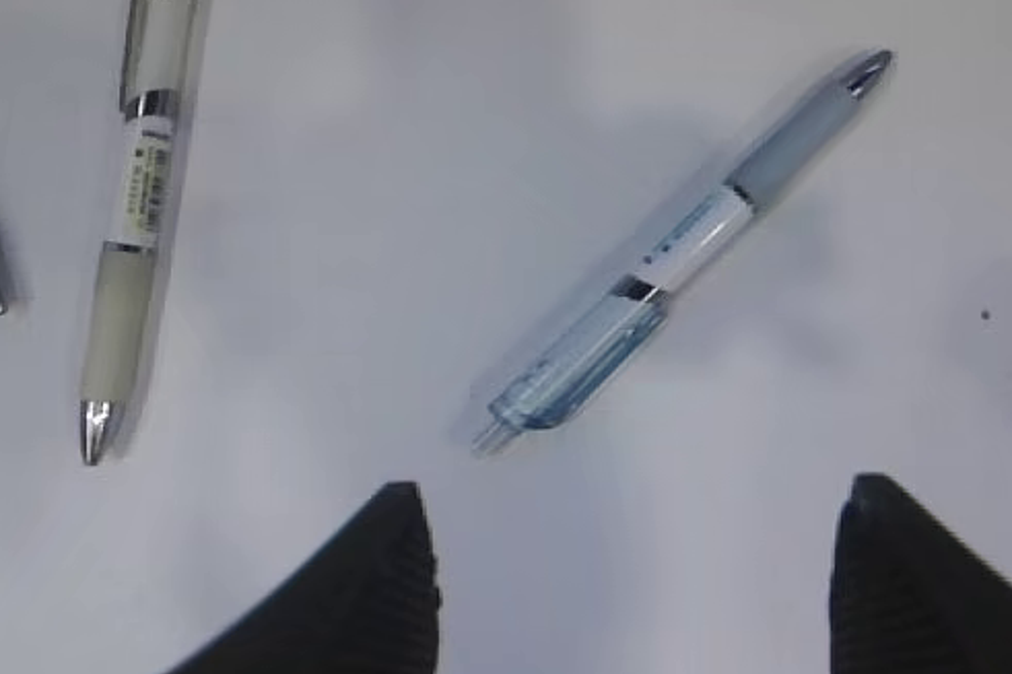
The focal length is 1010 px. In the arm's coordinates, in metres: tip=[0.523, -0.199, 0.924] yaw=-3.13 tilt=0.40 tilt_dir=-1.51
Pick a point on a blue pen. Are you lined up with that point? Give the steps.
Blue pen: at (677, 252)
Spot straight below the gripper: (628, 380)
Gap right in the picture ≈ 0.012 m
Gap up in the picture ≈ 0.033 m
Picture right, in the arm's axes = (cos(yaw), sin(yaw)) = (cos(-3.13), sin(-3.13)) = (-1.000, -0.012)
Picture up, in the arm's axes = (-sin(yaw), cos(yaw)) = (0.012, -1.000)
Move = gap right × picture right + gap up × picture up = 0.012 × (-1.000, -0.012) + 0.033 × (0.012, -1.000) = (-0.012, -0.033) m
Target = tip + move = (0.523, -0.199) + (-0.012, -0.033) = (0.511, -0.232) m
Distance to move = √((-0.012)² + (-0.033)²) = 0.035 m
Lined up (within 0.02 m)? 0.035 ≥ 0.02, so no
